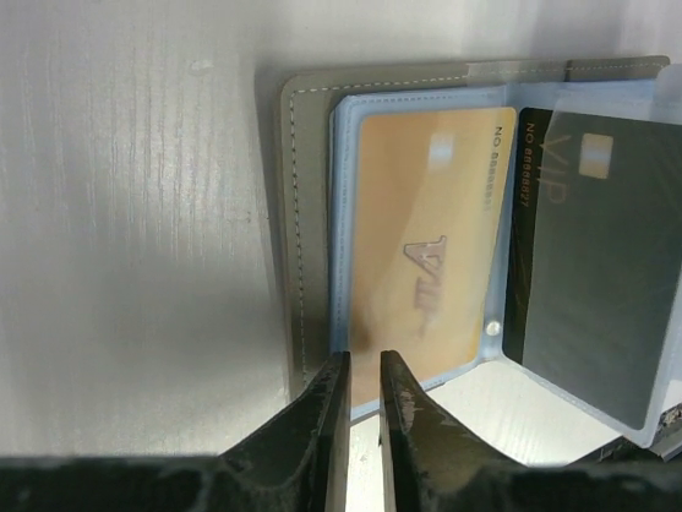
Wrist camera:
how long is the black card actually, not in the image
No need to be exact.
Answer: 8 centimetres
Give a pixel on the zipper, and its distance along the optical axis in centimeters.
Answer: no zipper in view
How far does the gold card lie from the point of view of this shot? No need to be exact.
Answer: 15 centimetres
